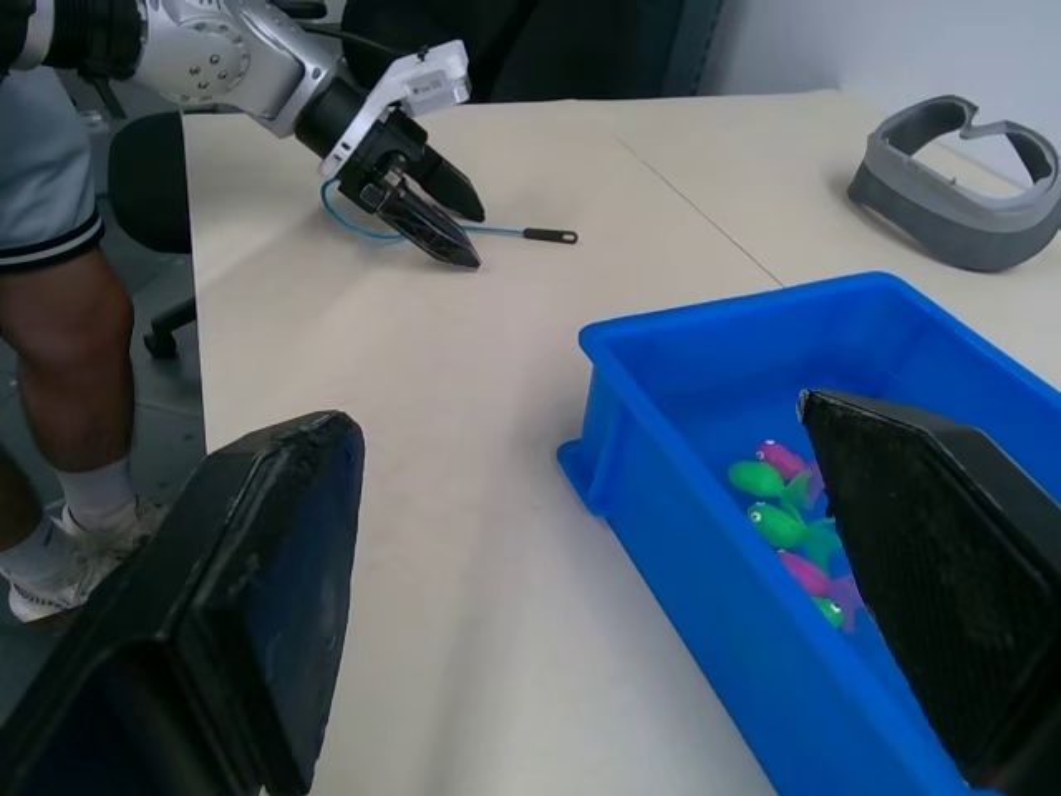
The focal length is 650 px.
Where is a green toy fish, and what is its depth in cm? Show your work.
Location: (756, 480)
Edges: (728, 473), (807, 491)
Size in pixels = √((807 − 728)² + (491 − 473)²) = 81 px
Physical size ≈ 3.5 cm
Distance = focal length × physical size / size in pixels = 650 × 3.5 / 81 = 28.1 cm
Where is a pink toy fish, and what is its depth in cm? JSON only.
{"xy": [771, 451], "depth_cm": 30.3}
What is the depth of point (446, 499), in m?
0.29
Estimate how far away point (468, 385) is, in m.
0.35
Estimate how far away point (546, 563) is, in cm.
27.3
